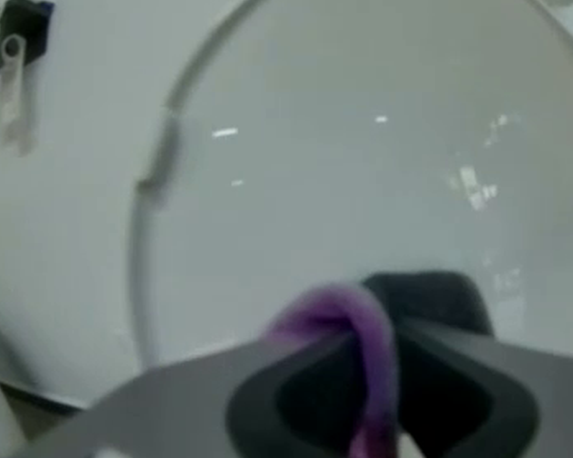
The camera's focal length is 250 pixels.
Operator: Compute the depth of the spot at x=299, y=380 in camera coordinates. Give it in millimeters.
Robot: 69 millimeters
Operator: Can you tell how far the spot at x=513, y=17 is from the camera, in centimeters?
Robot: 22.5 centimeters
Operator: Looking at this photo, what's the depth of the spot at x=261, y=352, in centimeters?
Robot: 8.1 centimeters
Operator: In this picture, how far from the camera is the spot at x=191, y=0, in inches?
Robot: 12.1 inches
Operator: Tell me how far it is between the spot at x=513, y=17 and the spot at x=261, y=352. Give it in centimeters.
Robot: 61.1 centimeters
